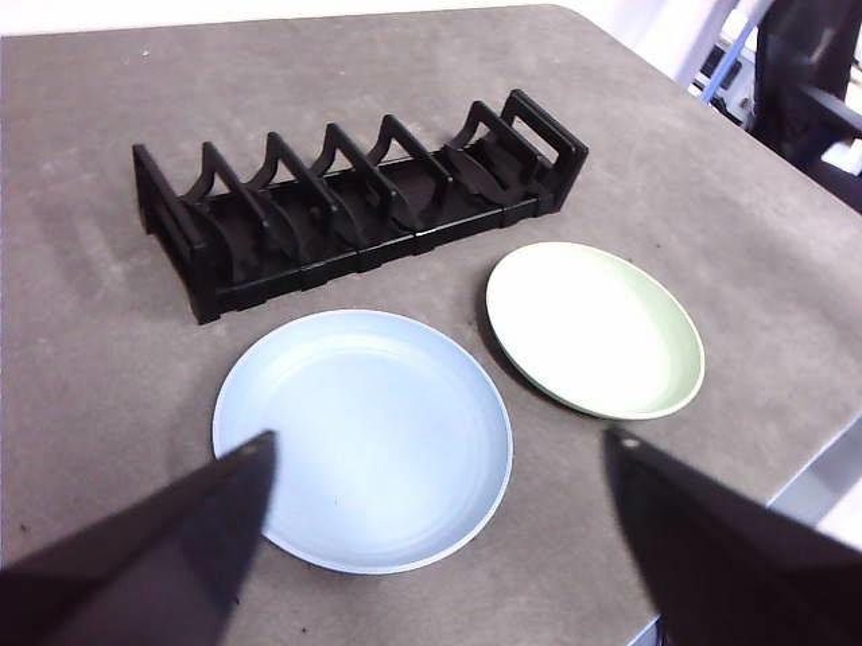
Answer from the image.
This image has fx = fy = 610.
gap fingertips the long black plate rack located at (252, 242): 402 millimetres.
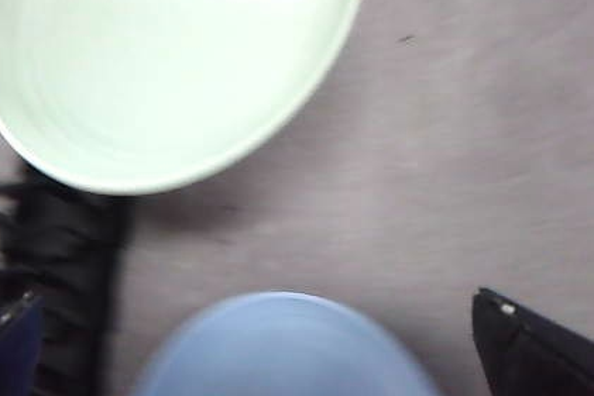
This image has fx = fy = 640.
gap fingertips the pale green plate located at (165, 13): 260 millimetres.
